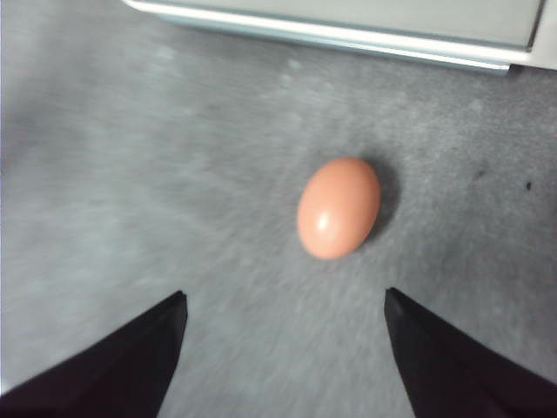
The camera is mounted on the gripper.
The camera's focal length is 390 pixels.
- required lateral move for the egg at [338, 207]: right
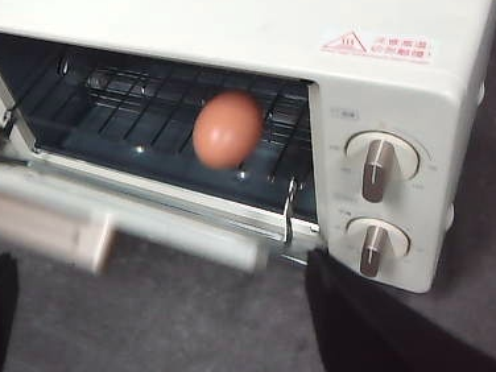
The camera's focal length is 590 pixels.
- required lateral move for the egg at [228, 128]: right
